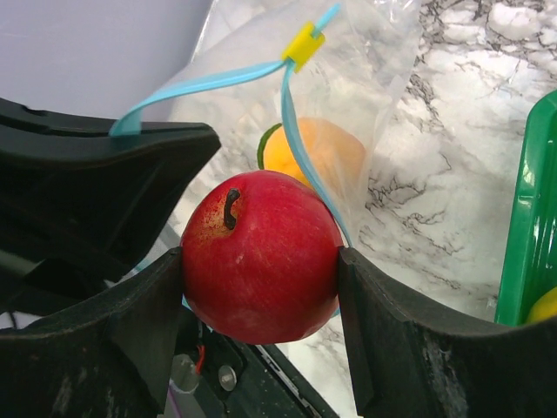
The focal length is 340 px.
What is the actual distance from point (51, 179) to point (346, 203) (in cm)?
22.9

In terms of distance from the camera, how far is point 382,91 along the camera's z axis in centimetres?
31.8

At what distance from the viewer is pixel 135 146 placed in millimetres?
139

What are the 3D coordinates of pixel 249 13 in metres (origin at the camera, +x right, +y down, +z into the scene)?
(-0.041, -0.256, 0.438)

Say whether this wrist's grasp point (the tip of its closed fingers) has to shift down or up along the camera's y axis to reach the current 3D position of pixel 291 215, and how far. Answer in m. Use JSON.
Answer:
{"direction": "up", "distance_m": 0.018}

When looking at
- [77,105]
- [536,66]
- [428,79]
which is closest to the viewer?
[536,66]

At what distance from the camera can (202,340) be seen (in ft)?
1.478

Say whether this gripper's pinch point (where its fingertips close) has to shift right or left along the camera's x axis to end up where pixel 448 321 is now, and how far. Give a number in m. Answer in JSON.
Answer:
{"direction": "right", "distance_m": 0.039}

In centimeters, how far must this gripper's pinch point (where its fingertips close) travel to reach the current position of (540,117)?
17.6

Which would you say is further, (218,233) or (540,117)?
(540,117)

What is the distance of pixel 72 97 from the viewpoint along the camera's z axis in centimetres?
48.3

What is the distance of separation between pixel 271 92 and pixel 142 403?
0.371 metres

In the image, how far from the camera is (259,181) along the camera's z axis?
0.462 feet

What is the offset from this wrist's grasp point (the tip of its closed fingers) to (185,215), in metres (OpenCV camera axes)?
(-0.133, -0.014, 0.348)

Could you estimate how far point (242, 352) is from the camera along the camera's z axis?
41.1 cm

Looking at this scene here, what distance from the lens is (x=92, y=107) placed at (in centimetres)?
50.7

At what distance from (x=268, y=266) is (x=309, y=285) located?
0.017 metres

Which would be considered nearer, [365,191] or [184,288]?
[184,288]

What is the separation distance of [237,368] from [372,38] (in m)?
0.392

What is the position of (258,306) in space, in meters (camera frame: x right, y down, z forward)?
(-0.008, 0.034, 0.123)

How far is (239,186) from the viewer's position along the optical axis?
0.140 metres

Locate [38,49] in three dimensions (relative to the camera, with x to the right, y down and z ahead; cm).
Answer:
(-31.0, -20.7, 43.1)

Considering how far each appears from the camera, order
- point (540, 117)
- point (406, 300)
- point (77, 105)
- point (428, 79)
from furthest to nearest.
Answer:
point (77, 105), point (428, 79), point (540, 117), point (406, 300)

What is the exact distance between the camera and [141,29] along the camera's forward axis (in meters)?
0.494

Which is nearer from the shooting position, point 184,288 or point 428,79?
point 184,288

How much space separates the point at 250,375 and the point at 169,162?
12.82 inches

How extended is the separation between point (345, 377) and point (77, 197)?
29.1 cm
